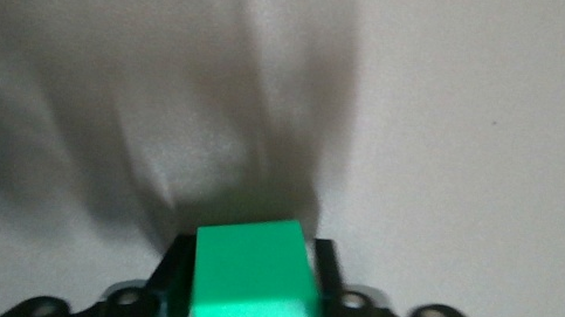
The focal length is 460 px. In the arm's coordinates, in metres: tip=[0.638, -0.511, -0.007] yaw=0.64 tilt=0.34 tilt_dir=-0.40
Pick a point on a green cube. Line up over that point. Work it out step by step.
Green cube: at (255, 305)
Where the gripper would land: (248, 265)
Error right in the image ≈ -0.002 m
Error up in the image ≈ 0.028 m (measured in the arm's xy plane; from this camera angle, the point appears below the landing spot)
Image right, in the arm's axes = (cos(yaw), sin(yaw)) = (cos(0.64), sin(0.64)) = (0.802, 0.597)
Image up, in the arm's axes = (-sin(yaw), cos(yaw)) = (-0.597, 0.802)
Move = error right × image right + error up × image up = -0.002 × (0.802, 0.597) + 0.028 × (-0.597, 0.802) = (-0.018, 0.021) m
Target = tip + move = (0.638, -0.511) + (-0.018, 0.021) = (0.620, -0.490) m
Length of the move = √((-0.018)² + 0.021²) = 0.028 m
Lined up already (within 0.02 m)? 0.028 ≥ 0.02, so no
